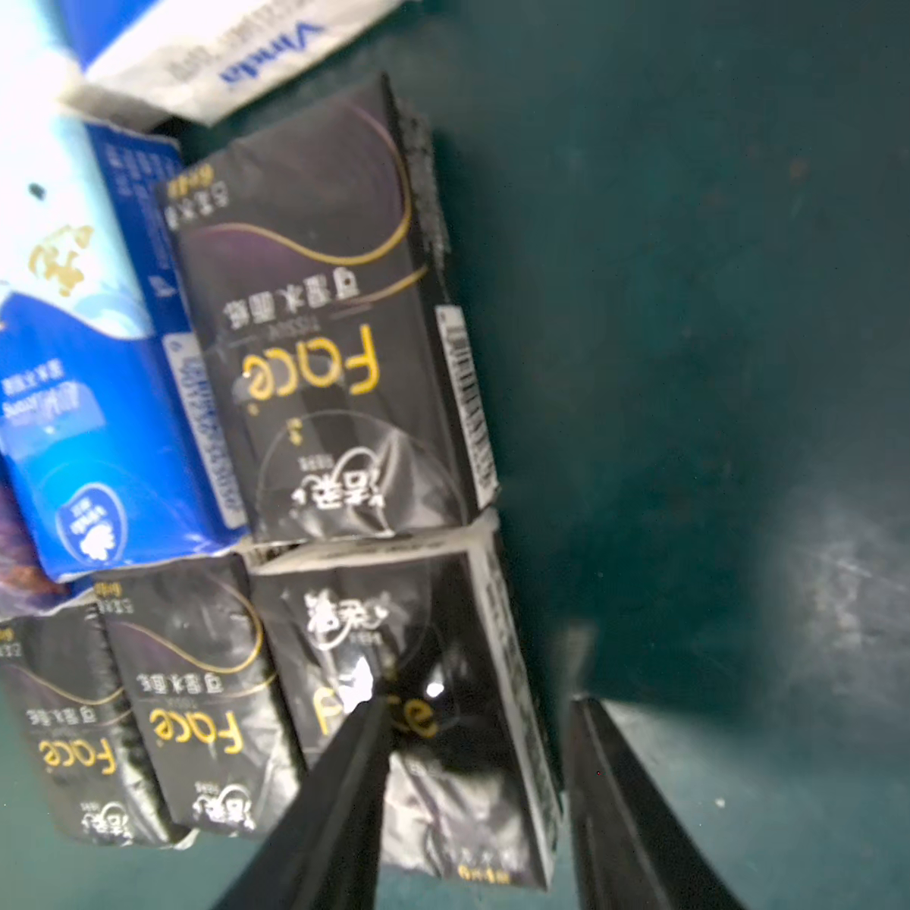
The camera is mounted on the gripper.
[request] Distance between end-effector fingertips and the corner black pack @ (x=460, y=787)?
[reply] 7 millimeters.
